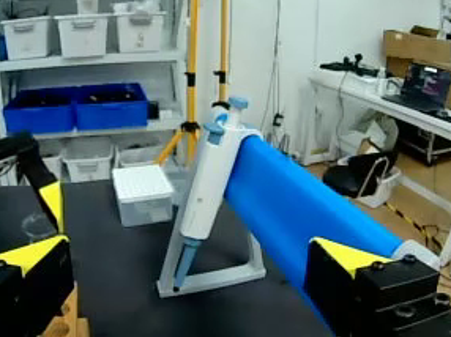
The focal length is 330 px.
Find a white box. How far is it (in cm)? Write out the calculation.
Location: (144, 191)
Edges: (117, 199), (173, 190)
Apparent span = √((173 - 117)² + (199 - 190)²) = 57 px
Physical span ≈ 10.6 cm
Depth = focal length × physical span / apparent span = 330 × 10.6 / 57 = 61.4 cm
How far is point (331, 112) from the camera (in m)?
2.863
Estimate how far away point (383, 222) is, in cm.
182.2
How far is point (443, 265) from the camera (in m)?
1.318
